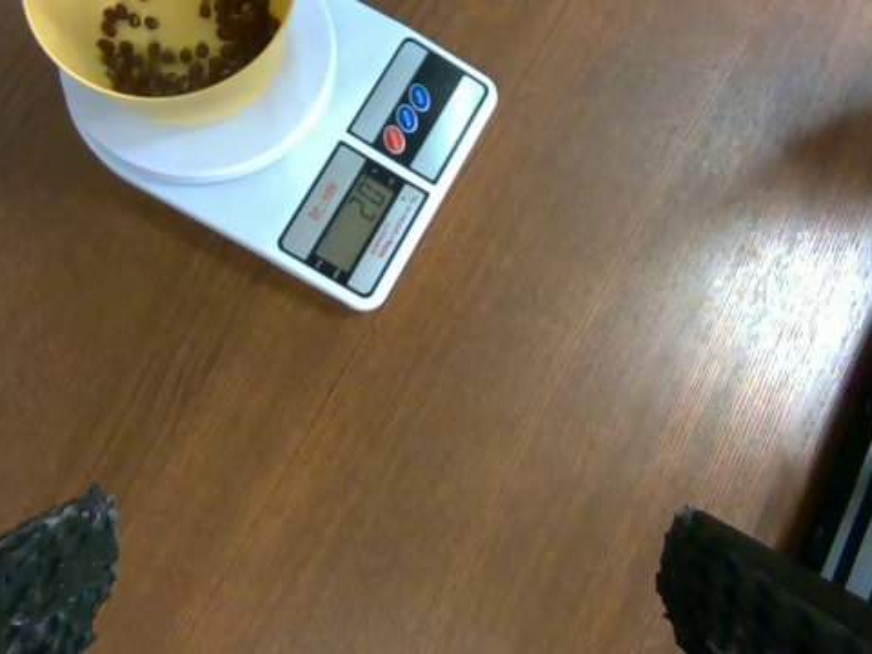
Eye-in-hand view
- The scale at [318, 175] is the target. How far do I shift sideways and vertically to align? Give it in centimeters.
- 4.2 centimetres left, then 0.8 centimetres up
- How far up or down in the gripper frame must the TCP shift to be aligned with the bowl at [77, 55]? Give it in centimeters.
- 6.7 centimetres up
- Lateral offset, tool tip to the bowl at [77, 55]? Give it in centimeters.
- 14.9 centimetres left
- how far do I still have to push forward to be even with the bowl at [77, 55]
Give it in centimeters.
- about 22.9 centimetres
